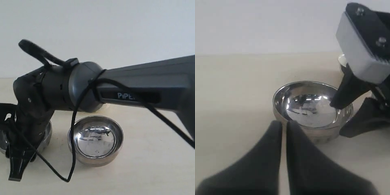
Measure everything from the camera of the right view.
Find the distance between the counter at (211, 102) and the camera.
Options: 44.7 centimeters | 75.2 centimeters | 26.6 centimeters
44.7 centimeters
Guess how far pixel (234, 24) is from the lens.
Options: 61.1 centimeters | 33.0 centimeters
61.1 centimeters
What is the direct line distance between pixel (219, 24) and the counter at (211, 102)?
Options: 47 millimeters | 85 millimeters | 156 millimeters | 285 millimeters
285 millimeters
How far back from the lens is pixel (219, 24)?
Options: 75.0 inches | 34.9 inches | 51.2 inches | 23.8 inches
23.8 inches
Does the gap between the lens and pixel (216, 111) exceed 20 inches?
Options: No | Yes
No
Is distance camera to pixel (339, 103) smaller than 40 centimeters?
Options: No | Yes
Yes
